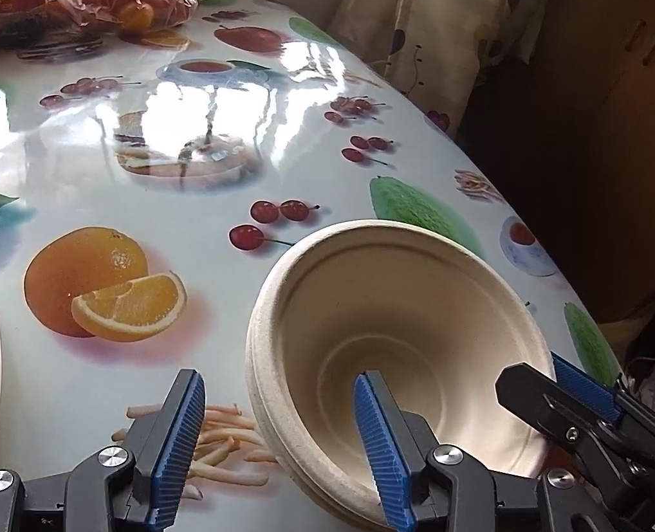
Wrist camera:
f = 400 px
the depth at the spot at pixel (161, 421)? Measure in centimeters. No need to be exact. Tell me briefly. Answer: The spot at pixel (161, 421) lies at roughly 9 centimeters from the camera.
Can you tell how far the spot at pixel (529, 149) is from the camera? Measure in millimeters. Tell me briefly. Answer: Measured from the camera, the spot at pixel (529, 149) is 901 millimeters away.
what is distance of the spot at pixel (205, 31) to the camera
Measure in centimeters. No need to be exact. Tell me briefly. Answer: The distance between the lens and the spot at pixel (205, 31) is 40 centimeters.
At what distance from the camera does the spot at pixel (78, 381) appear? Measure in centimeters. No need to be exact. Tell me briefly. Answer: The estimated depth of the spot at pixel (78, 381) from the camera is 14 centimeters.
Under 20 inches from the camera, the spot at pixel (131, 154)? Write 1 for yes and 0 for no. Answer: 1
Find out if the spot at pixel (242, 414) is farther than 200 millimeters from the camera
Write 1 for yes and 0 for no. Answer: 0
